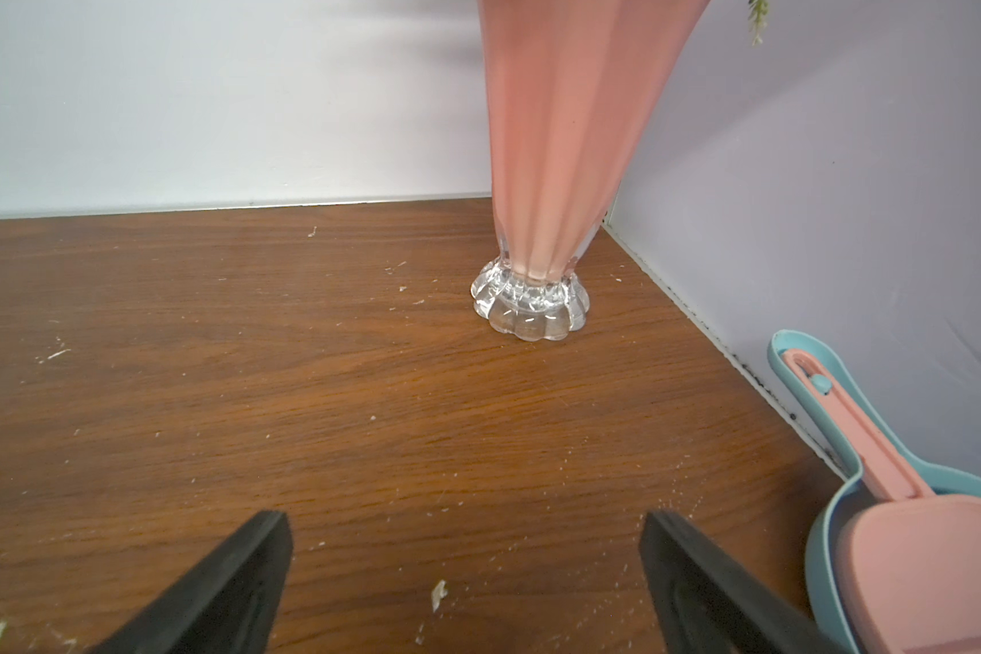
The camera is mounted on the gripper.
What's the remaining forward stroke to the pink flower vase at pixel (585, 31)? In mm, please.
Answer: 124 mm
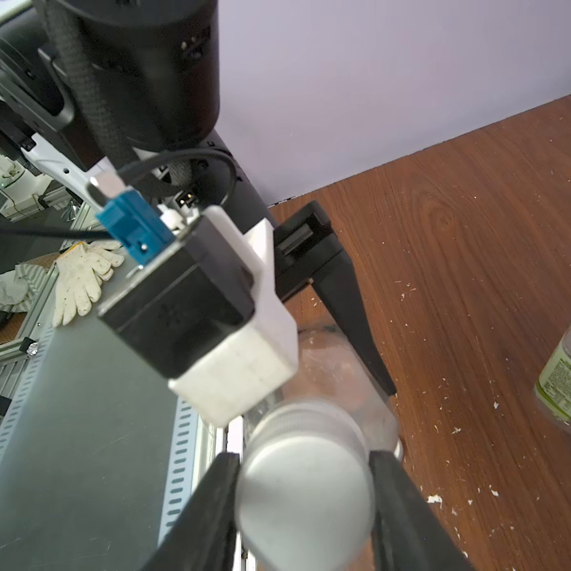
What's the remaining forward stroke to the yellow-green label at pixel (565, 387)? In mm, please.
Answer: 146 mm
